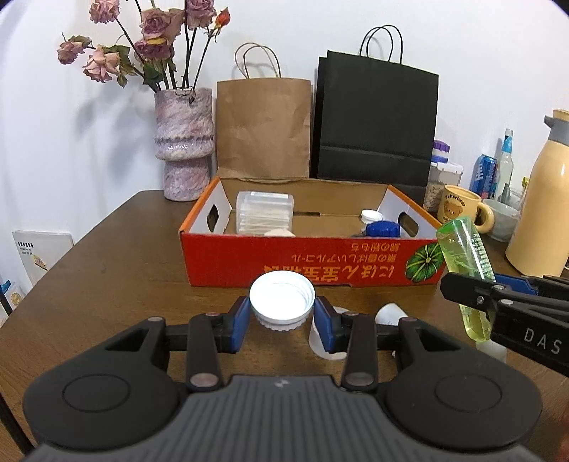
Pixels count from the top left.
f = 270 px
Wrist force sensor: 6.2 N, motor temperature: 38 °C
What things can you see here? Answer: A red box, white containers, a brown bag, a black bag, a vase of flowers, a yellow mug, a blue can and a black gripper.
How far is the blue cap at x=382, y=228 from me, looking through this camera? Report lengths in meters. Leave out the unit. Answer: 0.372
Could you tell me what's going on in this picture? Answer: Black robot gripper parts reach over a brown table where an open box with white items in it sits in front of two paper bags and a vase of flowers.
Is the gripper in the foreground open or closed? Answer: Open, with its fingers apart
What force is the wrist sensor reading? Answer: 6.2 N
